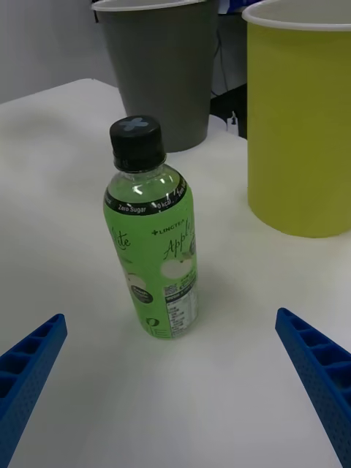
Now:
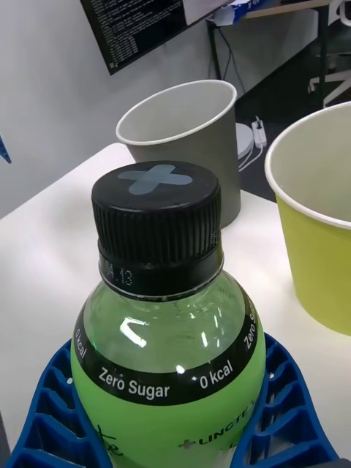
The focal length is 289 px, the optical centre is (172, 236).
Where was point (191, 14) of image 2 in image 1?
out of view
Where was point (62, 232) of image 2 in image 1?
[13, 139]
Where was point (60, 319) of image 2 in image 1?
out of view
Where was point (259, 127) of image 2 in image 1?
[233, 123]
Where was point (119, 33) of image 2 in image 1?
out of view
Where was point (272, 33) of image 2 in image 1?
hidden
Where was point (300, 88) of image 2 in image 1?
hidden
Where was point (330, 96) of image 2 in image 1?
hidden
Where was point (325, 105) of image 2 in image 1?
hidden
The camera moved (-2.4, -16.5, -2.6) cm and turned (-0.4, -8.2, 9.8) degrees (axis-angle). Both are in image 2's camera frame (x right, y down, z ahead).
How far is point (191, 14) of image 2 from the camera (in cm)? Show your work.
Same point in image 1: out of view, so can't triangulate
Estimated depth ≈ 164.3 cm
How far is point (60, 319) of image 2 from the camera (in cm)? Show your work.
Same point in image 1: out of view, so can't triangulate
Estimated depth ≈ 54.3 cm
